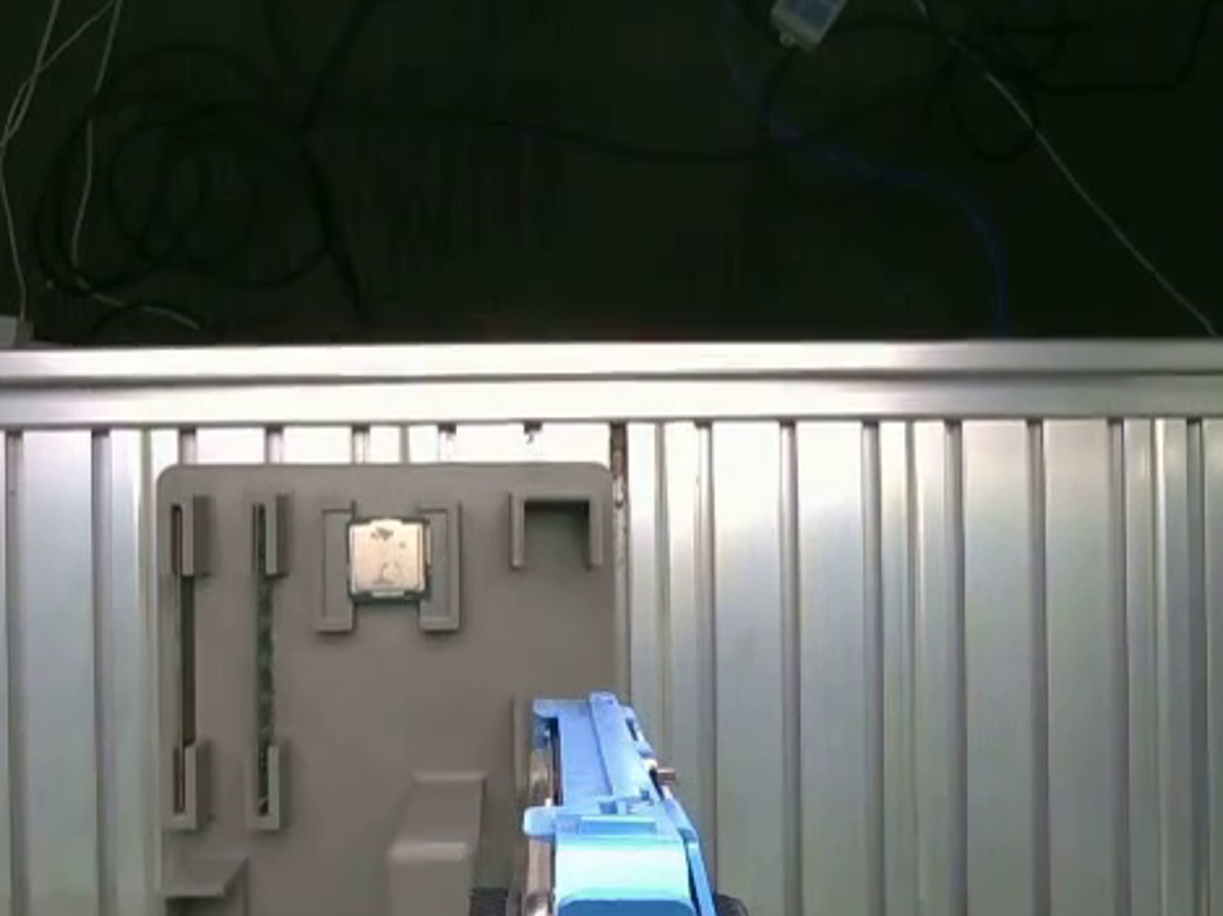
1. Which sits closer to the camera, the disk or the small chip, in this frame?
the disk
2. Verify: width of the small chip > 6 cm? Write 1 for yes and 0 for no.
0
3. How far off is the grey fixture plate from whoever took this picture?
about 46.9 cm
